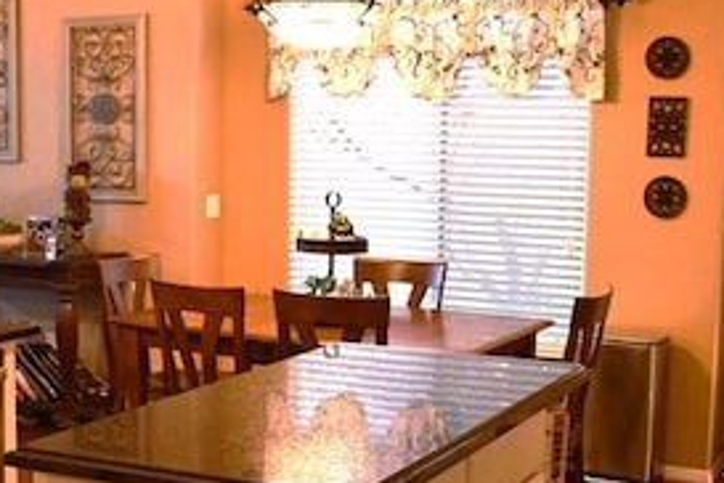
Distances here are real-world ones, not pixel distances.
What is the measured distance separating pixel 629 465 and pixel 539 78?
1781 mm

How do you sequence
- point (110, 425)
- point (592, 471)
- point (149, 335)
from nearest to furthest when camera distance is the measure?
point (110, 425) < point (149, 335) < point (592, 471)

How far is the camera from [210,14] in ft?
21.6

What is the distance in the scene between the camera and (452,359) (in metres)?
3.33

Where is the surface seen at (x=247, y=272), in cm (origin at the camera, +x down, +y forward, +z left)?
(16, 673, 59)

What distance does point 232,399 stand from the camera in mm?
2823

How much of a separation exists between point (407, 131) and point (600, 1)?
1132mm

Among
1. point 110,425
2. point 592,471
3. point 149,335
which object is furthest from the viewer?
point 592,471

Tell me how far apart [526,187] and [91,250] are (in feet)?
7.29

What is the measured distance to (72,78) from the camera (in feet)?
22.3

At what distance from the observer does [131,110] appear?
6.66 metres

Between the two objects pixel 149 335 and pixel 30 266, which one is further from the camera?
pixel 30 266

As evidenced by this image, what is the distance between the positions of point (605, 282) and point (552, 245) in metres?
0.32

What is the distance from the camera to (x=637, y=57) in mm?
5893

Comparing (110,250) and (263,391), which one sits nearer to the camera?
(263,391)

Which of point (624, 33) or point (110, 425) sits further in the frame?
point (624, 33)

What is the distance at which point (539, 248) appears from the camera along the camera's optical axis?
6.22m

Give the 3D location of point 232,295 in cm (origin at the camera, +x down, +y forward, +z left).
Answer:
(19, 444, 44)

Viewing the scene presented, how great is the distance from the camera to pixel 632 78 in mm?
5920

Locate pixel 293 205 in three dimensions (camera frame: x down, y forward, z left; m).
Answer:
(-0.18, 6.62, 0.35)

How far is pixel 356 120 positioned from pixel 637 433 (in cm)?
204

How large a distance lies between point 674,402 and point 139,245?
272cm

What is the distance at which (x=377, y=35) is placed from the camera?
6328 millimetres
